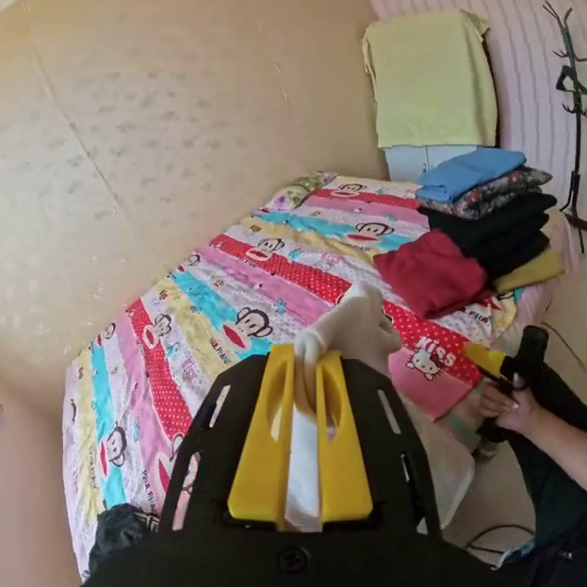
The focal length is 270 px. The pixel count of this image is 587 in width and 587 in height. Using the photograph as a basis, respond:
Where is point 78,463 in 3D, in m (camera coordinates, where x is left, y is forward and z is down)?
(0.886, 0.709, 0.611)

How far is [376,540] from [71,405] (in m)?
1.58

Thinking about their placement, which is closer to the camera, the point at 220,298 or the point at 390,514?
the point at 390,514

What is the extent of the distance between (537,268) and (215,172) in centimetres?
164.1

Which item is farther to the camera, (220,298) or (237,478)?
(220,298)

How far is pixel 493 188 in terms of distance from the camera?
1.845 feet

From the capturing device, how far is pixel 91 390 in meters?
1.03

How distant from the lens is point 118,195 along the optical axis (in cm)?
126.9

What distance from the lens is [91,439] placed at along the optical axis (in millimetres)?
788

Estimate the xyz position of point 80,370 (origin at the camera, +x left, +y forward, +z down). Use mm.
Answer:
(1229, 1199, 367)

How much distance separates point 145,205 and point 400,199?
1357mm

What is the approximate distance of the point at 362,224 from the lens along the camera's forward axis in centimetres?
118.3

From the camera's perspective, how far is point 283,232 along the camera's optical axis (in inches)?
54.88

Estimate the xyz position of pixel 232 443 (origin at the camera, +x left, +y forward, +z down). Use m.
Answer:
(0.019, 0.069, 0.043)

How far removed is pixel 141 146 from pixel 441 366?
1691 mm

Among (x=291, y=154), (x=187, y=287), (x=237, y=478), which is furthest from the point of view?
(x=291, y=154)

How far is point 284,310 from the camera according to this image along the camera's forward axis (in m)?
0.93

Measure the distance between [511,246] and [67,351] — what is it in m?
2.18

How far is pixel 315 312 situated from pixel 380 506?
0.82 meters

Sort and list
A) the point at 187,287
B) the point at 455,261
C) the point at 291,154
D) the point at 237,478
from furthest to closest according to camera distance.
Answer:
the point at 291,154
the point at 187,287
the point at 455,261
the point at 237,478

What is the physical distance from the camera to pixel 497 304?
2.001 feet

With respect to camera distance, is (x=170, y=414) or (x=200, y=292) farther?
(x=200, y=292)

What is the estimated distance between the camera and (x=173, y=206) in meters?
1.48
